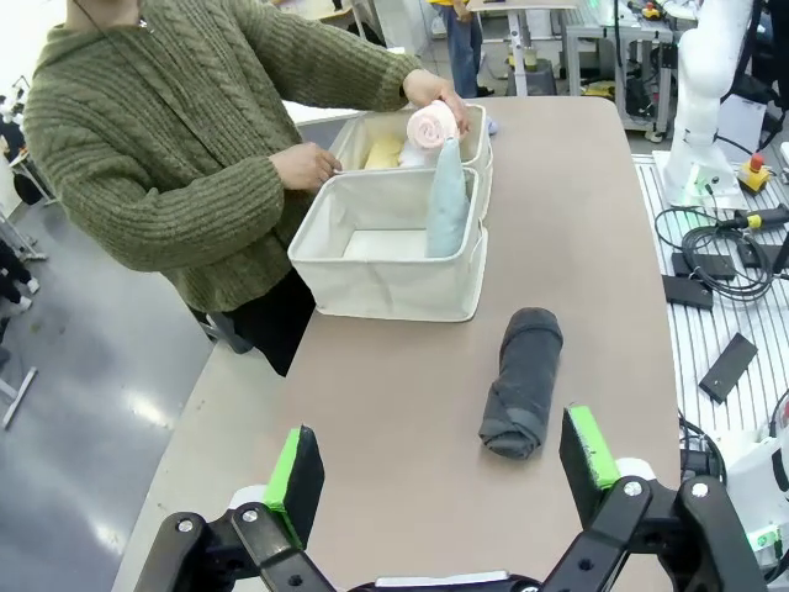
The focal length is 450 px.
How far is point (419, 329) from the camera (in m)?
0.708
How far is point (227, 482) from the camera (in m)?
1.556
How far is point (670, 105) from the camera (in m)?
2.256
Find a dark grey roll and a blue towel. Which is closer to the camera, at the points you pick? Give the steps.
Dark grey roll: pixel (513, 428), depth: about 49.1 cm
Blue towel: pixel (448, 209), depth: about 67.7 cm
Depths: 49.1 < 67.7
Answer: dark grey roll
